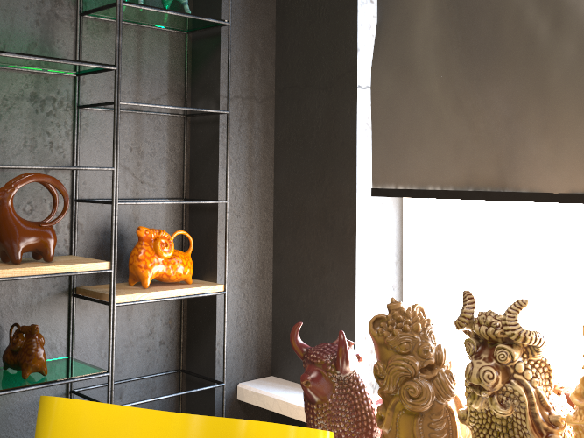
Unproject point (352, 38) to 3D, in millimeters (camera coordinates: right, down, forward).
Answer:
(227, -676, 2870)

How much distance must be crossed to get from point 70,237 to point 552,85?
1.68m

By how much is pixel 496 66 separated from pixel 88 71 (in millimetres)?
1362

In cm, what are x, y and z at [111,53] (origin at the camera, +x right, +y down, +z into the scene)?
(-67, -61, 281)

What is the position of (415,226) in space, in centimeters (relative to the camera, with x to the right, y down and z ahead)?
(48, 3, 306)

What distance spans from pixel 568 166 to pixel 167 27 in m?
1.56

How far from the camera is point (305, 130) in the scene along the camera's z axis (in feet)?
10.0

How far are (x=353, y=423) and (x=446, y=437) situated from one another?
251 millimetres

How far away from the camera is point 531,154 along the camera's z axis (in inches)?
94.2

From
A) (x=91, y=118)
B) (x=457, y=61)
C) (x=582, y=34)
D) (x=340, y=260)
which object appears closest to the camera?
(x=582, y=34)

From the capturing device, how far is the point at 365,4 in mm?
2877

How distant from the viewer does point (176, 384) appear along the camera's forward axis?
123 inches

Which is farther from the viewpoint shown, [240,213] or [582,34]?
[240,213]

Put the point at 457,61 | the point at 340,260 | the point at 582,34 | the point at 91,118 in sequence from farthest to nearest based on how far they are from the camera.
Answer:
the point at 340,260
the point at 91,118
the point at 457,61
the point at 582,34

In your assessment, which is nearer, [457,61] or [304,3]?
[457,61]

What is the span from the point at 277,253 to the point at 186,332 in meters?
0.48

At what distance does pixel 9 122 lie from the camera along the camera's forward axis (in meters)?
2.54

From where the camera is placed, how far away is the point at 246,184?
308 centimetres

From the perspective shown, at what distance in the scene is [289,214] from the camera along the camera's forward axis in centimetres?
313

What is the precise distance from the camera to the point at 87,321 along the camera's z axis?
9.20 feet

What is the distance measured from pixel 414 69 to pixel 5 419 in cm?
182

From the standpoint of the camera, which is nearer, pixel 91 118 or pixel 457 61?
pixel 457 61

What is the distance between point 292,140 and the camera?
310cm
